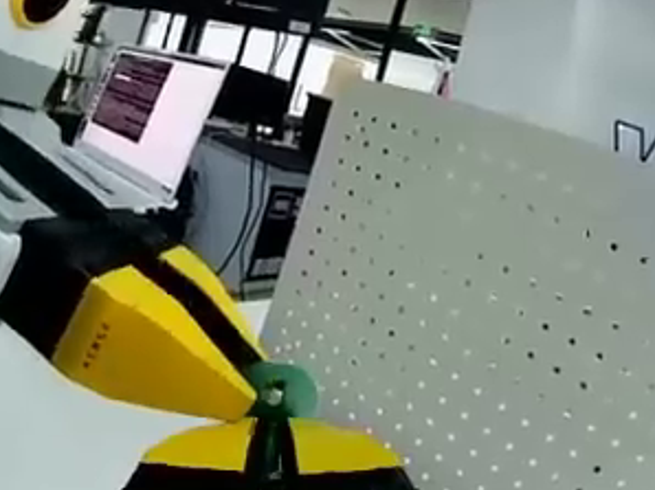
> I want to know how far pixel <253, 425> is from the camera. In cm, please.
Roughly 10.8 centimetres
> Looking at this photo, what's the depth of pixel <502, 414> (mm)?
Roughly 352 millimetres
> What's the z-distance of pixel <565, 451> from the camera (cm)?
Roughly 31.1 centimetres
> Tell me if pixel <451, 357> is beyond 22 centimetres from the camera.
Yes
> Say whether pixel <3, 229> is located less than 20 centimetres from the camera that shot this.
Yes
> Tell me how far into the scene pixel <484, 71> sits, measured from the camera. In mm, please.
Roughly 2611 millimetres
